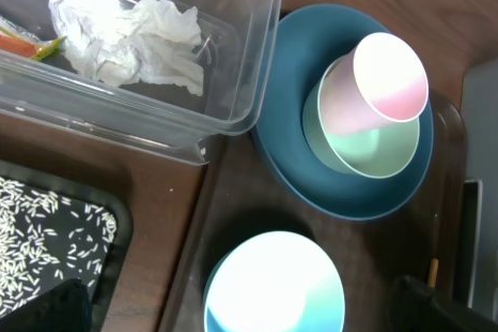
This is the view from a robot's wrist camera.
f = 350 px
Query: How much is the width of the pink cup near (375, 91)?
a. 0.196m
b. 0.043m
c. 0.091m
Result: c
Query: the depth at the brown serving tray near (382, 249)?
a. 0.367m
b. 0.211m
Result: a
